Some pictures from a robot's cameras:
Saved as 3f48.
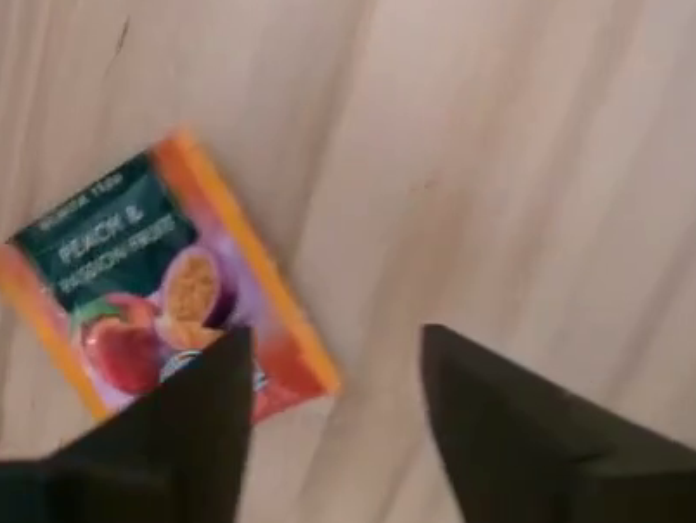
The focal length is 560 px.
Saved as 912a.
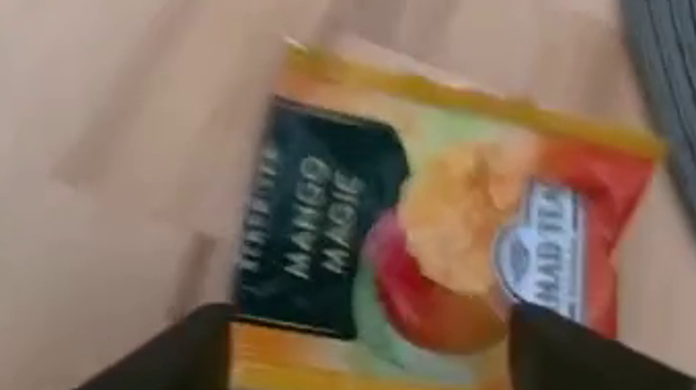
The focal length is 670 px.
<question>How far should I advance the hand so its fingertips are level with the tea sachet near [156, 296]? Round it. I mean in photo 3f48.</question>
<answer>~3 centimetres</answer>
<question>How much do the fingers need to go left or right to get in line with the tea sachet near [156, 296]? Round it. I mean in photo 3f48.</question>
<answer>left: 4 centimetres</answer>
